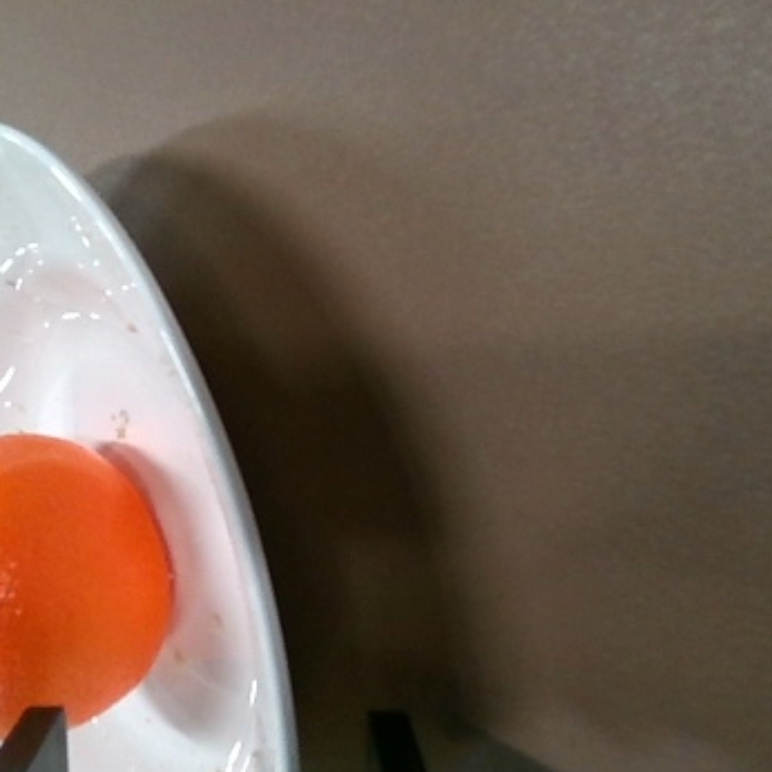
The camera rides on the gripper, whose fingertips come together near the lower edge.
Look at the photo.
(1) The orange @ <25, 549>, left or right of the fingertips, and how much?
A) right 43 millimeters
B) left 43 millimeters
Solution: B
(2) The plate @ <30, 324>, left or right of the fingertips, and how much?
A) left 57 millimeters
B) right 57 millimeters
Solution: A
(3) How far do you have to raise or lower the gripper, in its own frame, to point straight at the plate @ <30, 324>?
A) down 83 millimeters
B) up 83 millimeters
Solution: B
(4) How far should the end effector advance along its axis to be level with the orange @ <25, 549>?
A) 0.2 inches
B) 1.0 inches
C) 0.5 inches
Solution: B
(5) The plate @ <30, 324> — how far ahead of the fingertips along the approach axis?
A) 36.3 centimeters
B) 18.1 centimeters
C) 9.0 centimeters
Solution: C
